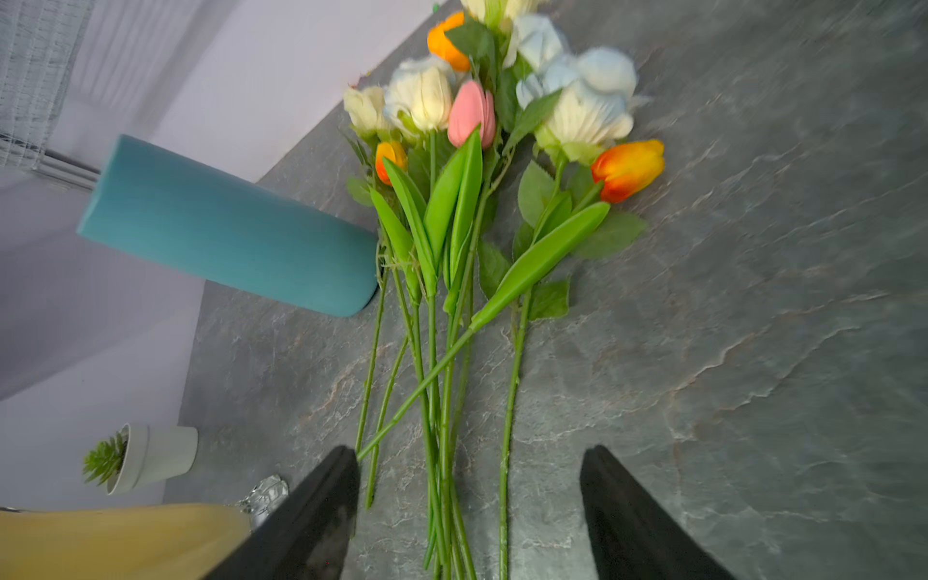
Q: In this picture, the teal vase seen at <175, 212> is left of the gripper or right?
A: left
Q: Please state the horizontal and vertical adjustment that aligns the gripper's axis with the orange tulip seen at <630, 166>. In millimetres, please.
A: right 102 mm and up 58 mm
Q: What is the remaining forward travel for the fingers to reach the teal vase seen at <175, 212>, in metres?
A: 0.157 m
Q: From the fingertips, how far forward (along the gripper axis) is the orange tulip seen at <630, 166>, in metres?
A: 0.153 m
